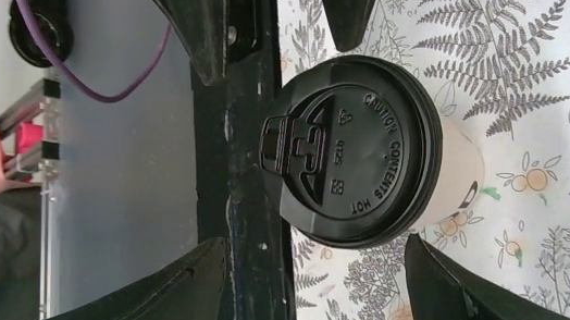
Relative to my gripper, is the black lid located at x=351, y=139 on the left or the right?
Looks like right.
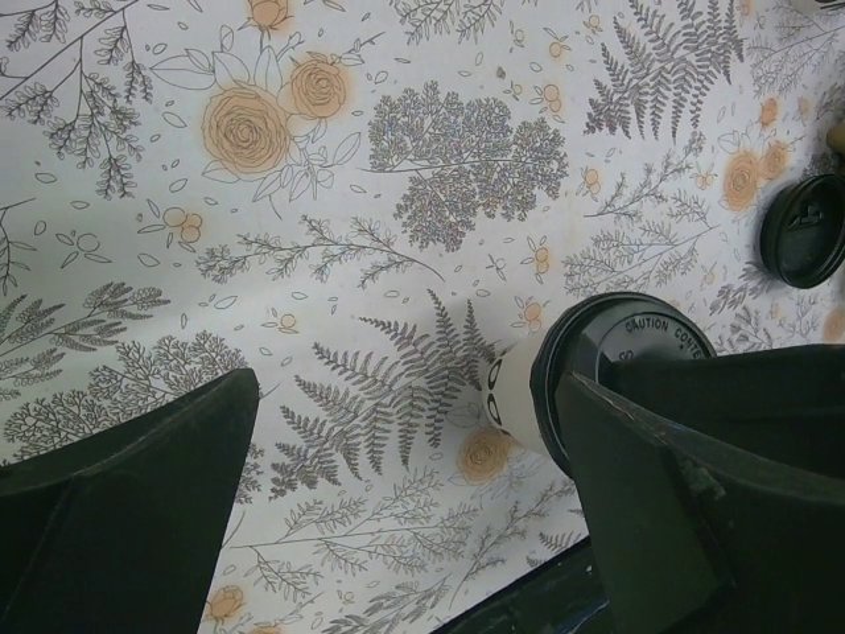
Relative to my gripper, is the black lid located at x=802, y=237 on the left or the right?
Looks like right.
